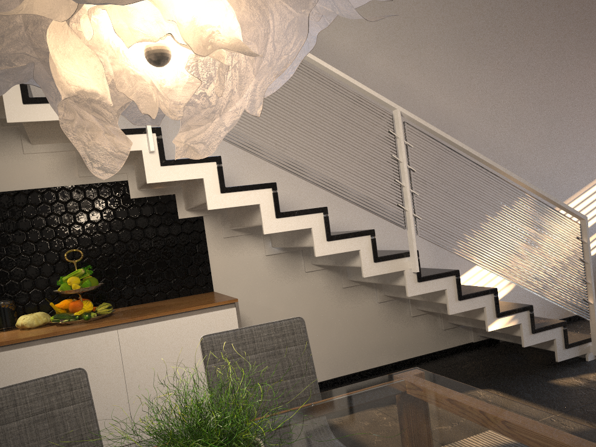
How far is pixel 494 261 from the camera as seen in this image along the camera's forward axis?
3.51 m

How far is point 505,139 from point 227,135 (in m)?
2.97

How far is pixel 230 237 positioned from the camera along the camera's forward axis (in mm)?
3817

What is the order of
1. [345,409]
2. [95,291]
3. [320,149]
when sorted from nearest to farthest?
[345,409], [320,149], [95,291]

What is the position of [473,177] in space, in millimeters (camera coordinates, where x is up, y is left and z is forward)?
(294, -1128, 3476)

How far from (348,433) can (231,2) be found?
1096 millimetres

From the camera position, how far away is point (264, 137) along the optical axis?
2.94 metres

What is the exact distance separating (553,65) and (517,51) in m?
0.43

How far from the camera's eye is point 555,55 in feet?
16.7

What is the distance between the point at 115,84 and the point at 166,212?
8.01 feet

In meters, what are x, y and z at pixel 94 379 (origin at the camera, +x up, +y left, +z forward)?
(-0.85, 1.11, 2.85)

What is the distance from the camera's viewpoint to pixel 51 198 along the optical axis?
3.36m

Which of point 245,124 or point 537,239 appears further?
point 537,239

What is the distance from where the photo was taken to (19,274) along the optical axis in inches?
129

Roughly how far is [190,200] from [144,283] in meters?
0.65

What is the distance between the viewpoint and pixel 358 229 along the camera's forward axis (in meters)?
4.22

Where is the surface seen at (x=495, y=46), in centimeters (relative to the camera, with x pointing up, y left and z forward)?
(155, -173, 482)

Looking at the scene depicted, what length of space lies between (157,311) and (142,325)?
0.15m

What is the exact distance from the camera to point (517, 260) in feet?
11.8

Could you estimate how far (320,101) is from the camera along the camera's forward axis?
3079 mm

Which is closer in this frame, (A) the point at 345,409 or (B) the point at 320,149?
(A) the point at 345,409

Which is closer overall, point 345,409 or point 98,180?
point 345,409

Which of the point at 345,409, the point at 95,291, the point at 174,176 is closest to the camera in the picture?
the point at 345,409
